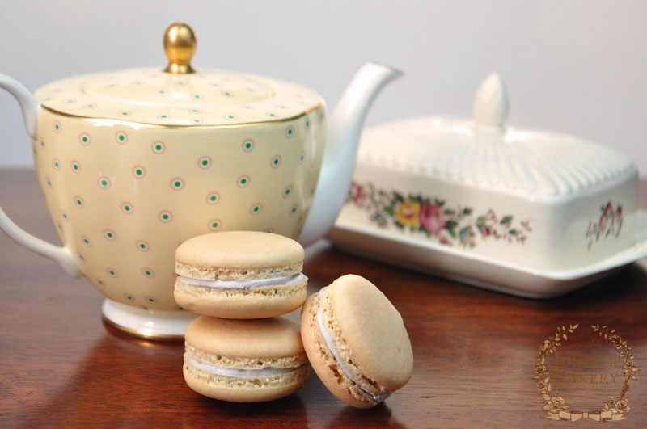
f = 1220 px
The true width of the macaron near (356,341) is 49 mm.
The direct distance between the butter dish near (492,202) and the white butter dish lid near (494,151) works out to 35 mm.
Measured from the camera, the butter dish is 606 mm away.
